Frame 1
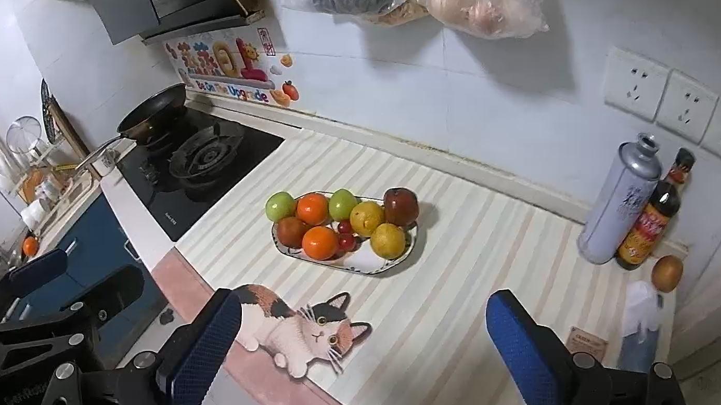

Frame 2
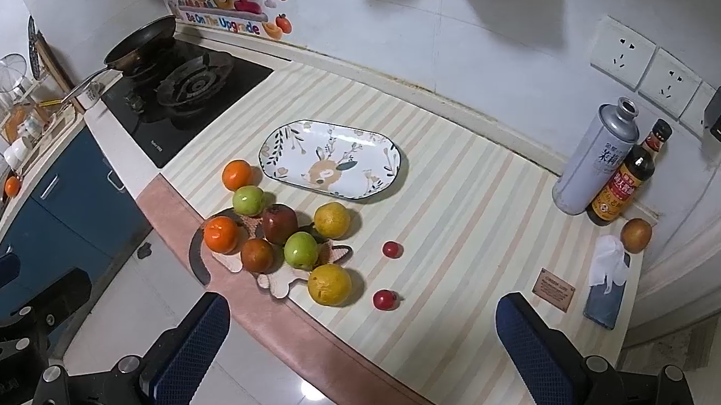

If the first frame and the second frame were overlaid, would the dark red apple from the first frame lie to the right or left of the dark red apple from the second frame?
right
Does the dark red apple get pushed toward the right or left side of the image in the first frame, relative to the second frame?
right
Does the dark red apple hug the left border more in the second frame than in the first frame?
yes
